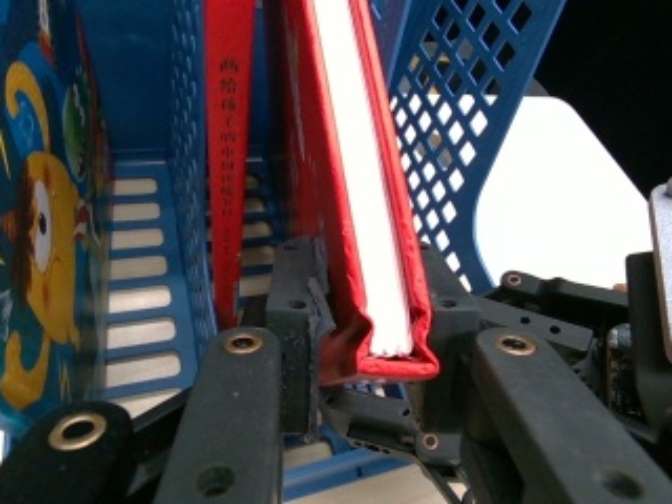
### How far off is the spot at pixel (607, 284) from whoever took this picture?
~43.7 centimetres

### quick check: the spot at pixel (523, 171) or the spot at pixel (513, 316) closer to cam?
the spot at pixel (513, 316)

### Can you tell how far the spot at pixel (639, 307) is from the camera?
~13.5 centimetres

### How long would a straight line from the spot at pixel (257, 337) to the spot at pixel (670, 156) be?
~144.8 centimetres

